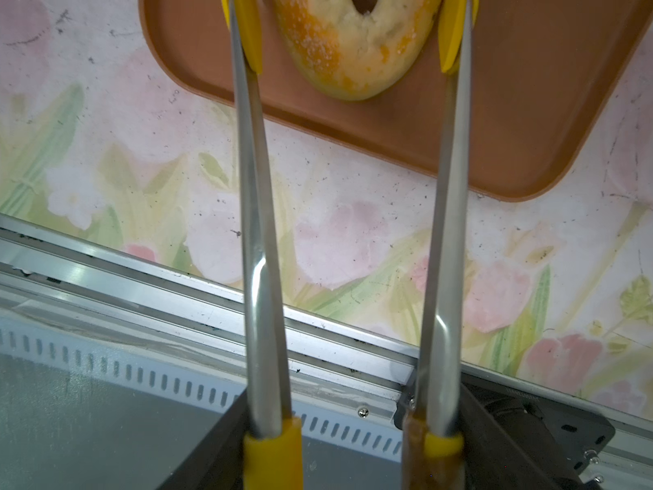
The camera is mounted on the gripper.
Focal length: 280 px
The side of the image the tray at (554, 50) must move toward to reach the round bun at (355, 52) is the left.
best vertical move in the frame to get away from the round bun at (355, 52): down
